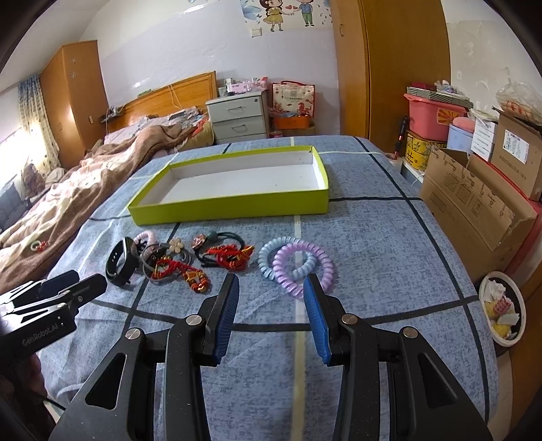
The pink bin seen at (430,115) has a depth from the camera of 64.7 cm.
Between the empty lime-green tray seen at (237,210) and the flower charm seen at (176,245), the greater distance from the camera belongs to the empty lime-green tray.
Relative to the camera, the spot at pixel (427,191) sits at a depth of 58.8 cm.
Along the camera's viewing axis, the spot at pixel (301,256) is 19.7 cm out.
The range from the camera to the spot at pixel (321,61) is 130.9 cm.
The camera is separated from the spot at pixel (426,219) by 20.8 cm.
